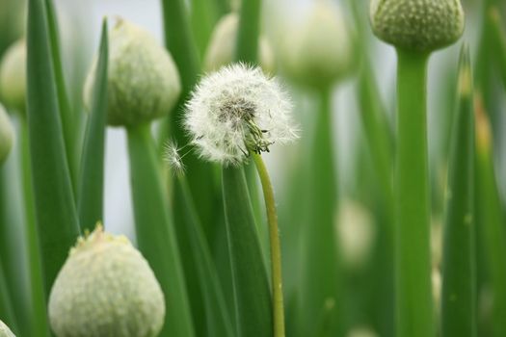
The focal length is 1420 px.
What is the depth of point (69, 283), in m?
0.50
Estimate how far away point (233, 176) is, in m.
0.55
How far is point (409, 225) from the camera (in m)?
0.62
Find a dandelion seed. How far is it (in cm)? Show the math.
Location: (238, 115)
Edges: (184, 125), (291, 104)
Size in pixels = sqrt((291 - 184)**2 + (125 - 104)**2) = 109 px
Physical size ~ 4.3 cm
Depth = focal length * physical size / size in pixels = 1420 * 4.3 / 109 = 56.0 cm
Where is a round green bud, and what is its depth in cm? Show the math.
Location: (137, 77)
Edges: (131, 23), (141, 122)
Size in pixels = sqrt((141 - 131)**2 + (122 - 23)**2) = 100 px
Physical size ~ 4.6 cm
Depth = focal length * physical size / size in pixels = 1420 * 4.6 / 100 = 65.3 cm
